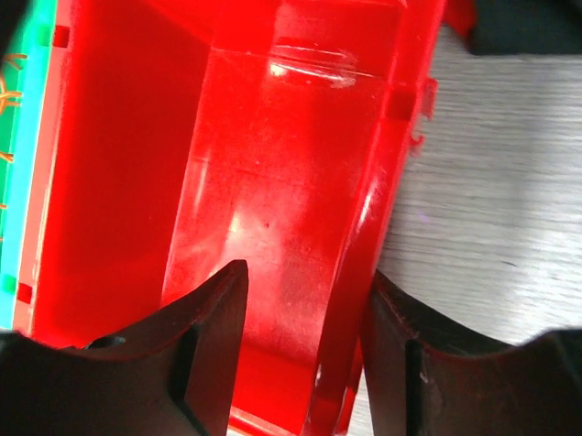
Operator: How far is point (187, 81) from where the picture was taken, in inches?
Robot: 7.3 inches
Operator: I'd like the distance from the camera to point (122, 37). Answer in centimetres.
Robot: 14.7 centimetres
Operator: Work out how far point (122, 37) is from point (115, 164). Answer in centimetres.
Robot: 4.8 centimetres
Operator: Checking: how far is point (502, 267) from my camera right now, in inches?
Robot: 6.5 inches
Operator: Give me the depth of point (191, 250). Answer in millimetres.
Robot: 202 millimetres
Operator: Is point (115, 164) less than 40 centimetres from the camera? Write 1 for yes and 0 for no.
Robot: 1
